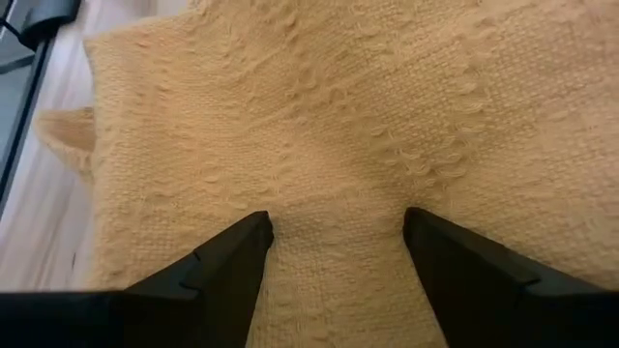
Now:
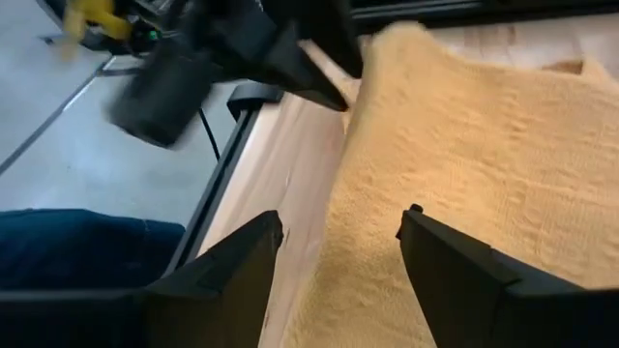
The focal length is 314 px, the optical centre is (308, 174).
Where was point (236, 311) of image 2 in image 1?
on the gripper
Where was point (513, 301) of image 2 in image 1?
on the gripper
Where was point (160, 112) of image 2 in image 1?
moved
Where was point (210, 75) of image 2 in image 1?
moved
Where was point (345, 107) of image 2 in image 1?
moved
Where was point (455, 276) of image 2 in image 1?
on the gripper
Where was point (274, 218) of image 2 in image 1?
on the gripper
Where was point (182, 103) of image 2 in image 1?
moved
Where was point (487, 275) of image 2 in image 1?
on the gripper
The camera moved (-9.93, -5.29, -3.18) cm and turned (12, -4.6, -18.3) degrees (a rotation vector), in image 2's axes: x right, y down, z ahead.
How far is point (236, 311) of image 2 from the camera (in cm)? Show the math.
Match in image 1: it moves with the camera, so can't triangulate
Depth by eye ≈ 6.5 cm
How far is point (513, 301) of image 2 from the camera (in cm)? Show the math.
Match in image 1: it moves with the camera, so can't triangulate
Depth by eye ≈ 5.5 cm
